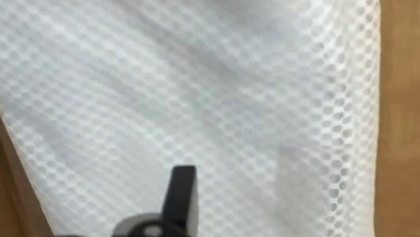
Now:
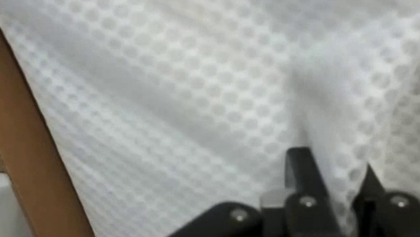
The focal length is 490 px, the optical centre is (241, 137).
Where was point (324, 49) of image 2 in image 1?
[218, 165]
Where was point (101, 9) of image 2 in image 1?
[59, 109]
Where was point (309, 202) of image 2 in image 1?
on the gripper
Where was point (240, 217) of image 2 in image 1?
on the gripper
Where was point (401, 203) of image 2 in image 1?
on the gripper
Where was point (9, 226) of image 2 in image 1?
out of view
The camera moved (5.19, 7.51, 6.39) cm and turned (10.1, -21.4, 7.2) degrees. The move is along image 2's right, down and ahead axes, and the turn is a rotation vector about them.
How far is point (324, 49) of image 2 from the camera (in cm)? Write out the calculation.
Match in image 1: (218, 165)
Lens distortion: small
Without the rotation = (218, 165) rotated by (-10.1, 21.4, -7.2) degrees = (419, 249)
Disparity in y = 249 - 49 = 200 px
Pixels from centre = 249 - 137 = 112 px
Depth = (focal length * move down - pixels from centre * move ahead) / disparity = (490 * 7.51 - 112 * 6.39) / 200 = (3679.9 - 715.68) / 200 = 2964.22 / 200 = 14.8 cm
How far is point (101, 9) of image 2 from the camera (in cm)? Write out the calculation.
Match in image 1: (59, 109)
Lens distortion: small
Without the rotation = (59, 109) rotated by (-10.1, 21.4, -7.2) degrees = (252, 206)
Disparity in y = 206 - 9 = 197 px
Pixels from centre = 206 - 137 = 69 px
Depth = (focal length * move down - pixels from centre * move ahead) / disparity = (490 * 7.51 - 69 * 6.39) / 197 = (3679.9 - 440.91) / 197 = 3238.99 / 197 = 16.4 cm
